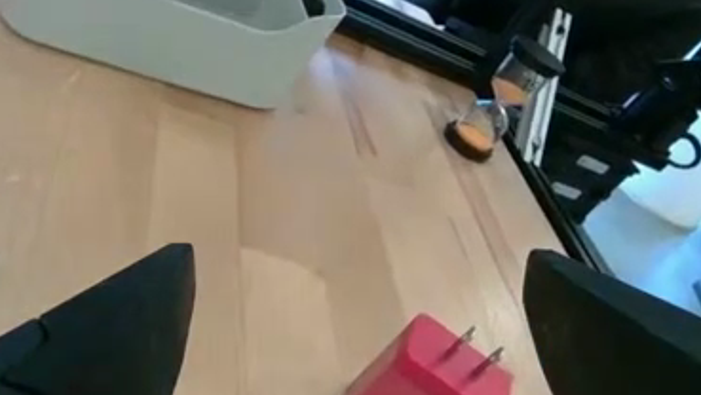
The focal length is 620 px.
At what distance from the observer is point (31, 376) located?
60mm

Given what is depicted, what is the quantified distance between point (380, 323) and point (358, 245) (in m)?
0.053

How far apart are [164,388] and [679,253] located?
3.450 metres

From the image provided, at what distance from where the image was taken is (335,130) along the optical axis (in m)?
0.440

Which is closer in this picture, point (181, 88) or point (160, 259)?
point (160, 259)

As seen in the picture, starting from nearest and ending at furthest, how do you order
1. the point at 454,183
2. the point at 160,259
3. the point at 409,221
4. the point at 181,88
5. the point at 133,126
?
the point at 160,259
the point at 133,126
the point at 181,88
the point at 409,221
the point at 454,183

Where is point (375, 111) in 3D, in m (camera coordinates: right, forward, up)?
(0.019, 0.497, 0.070)

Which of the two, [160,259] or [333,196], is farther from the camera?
[333,196]

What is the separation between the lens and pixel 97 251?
25.8 centimetres

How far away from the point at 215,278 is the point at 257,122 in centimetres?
14.1

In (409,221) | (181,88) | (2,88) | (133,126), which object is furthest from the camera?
(409,221)

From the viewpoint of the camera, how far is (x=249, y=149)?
1.215ft

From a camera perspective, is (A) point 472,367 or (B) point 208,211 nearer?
(A) point 472,367

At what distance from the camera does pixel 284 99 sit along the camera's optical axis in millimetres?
432

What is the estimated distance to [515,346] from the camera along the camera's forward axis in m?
0.372

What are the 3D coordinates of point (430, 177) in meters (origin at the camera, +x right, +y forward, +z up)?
(0.058, 0.465, 0.015)

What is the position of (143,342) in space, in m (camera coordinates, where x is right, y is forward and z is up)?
(-0.028, 0.081, -0.019)

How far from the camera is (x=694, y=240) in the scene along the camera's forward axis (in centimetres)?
336.6

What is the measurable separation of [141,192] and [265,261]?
0.070m

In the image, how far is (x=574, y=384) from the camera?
0.093 meters

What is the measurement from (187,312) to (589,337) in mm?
61

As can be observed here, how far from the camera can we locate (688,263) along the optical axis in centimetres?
310.4
